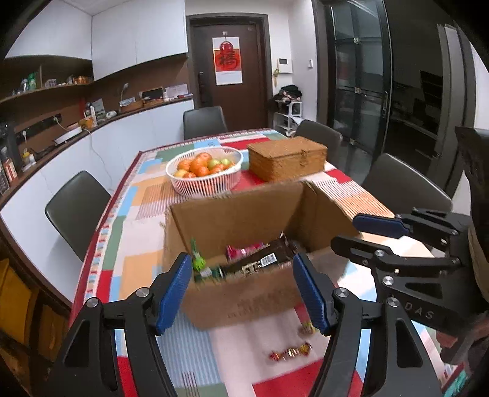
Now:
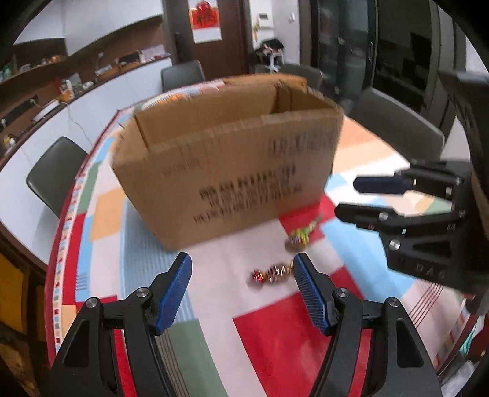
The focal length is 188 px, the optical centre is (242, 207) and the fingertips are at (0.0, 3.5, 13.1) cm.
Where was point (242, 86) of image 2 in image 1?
[271, 183]
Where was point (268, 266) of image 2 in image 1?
[284, 349]
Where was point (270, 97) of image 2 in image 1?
[297, 194]
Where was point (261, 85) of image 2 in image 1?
[290, 183]
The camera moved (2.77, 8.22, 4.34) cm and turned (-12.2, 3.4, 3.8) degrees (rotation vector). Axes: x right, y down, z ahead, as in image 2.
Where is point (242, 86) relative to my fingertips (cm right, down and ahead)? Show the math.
Match in image 1: (271, 183)
Lens distortion: too large to triangulate
Depth ≈ 23.8 cm
Right of the camera ≈ 0.0 cm
Down from the camera ≈ -18.0 cm
Offset = (right, down, depth) - fingertips = (0.0, -18.0, 23.8) - (0.0, 3.5, 13.1) = (0.0, -21.5, 10.7) cm
Between the fingers? no
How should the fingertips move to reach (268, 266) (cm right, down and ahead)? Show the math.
Match in image 1: (284, 349)
Lens distortion: too large to triangulate
Depth ≈ 21.8 cm
Right of the camera ≈ 3.3 cm
Down from the camera ≈ 7.1 cm
Offset = (right, down, depth) - fingertips = (3.3, 7.1, 21.8) - (0.0, 3.5, 13.1) = (3.3, 3.6, 8.7) cm
Between the fingers? no
